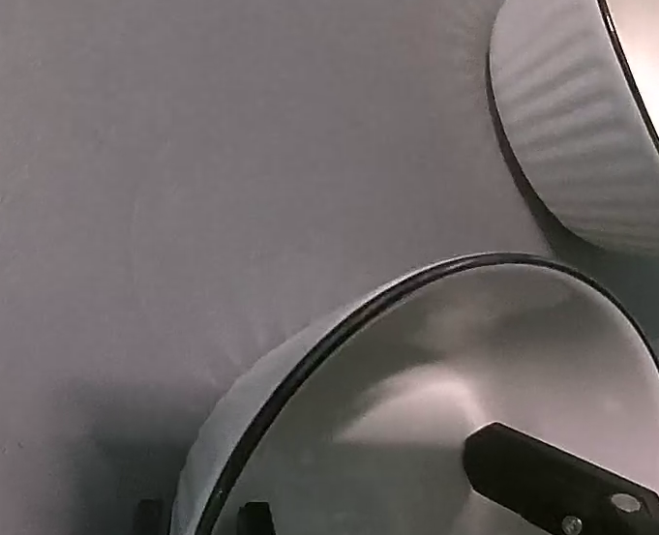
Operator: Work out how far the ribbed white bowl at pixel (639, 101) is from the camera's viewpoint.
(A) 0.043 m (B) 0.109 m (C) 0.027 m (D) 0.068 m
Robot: (B) 0.109 m
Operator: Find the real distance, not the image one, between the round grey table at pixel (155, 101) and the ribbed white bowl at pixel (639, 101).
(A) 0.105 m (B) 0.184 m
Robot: (A) 0.105 m
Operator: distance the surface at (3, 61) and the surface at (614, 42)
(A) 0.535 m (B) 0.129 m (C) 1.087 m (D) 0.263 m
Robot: (B) 0.129 m
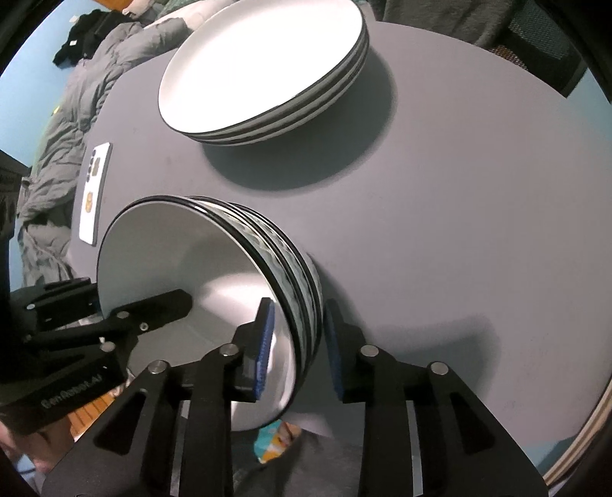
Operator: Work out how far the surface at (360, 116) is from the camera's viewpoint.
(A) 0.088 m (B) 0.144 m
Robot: (B) 0.144 m
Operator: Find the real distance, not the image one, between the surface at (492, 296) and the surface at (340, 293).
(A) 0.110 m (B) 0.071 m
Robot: (A) 0.110 m
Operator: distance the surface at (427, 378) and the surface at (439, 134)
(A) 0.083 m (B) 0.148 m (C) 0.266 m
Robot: (B) 0.148 m
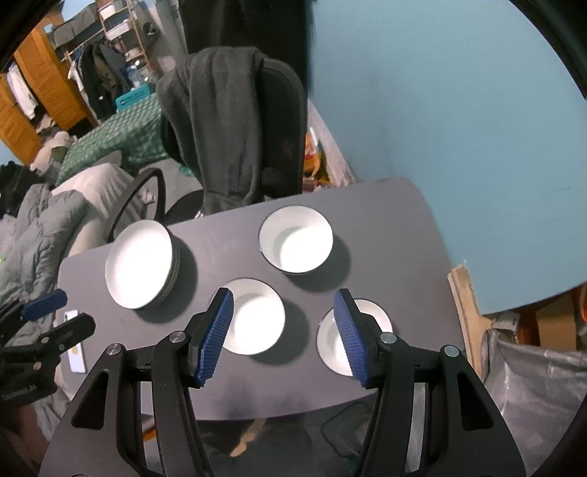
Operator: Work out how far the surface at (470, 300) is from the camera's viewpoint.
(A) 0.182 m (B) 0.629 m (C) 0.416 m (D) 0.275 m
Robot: (D) 0.275 m
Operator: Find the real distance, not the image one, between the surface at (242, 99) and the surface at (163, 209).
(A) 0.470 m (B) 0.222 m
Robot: (A) 0.470 m
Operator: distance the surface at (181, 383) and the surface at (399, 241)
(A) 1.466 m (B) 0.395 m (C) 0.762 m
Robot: (B) 0.395 m
